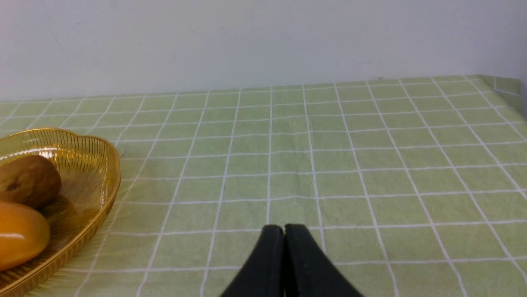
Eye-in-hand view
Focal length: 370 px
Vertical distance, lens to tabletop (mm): 243
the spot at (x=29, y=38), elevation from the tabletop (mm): 94
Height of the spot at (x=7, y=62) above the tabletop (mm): 60
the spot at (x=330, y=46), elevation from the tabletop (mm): 58
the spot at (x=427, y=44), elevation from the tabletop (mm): 52
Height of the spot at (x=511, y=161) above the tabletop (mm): 0
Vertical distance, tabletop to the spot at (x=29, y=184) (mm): 40
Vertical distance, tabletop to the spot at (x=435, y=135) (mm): 0
